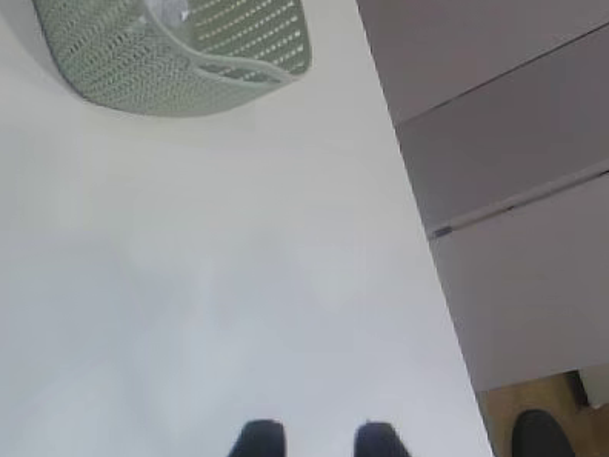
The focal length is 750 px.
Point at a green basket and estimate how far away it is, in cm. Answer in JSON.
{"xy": [248, 46], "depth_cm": 52.3}
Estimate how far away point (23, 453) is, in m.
0.36
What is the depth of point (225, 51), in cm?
53.2
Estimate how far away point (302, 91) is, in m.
0.64
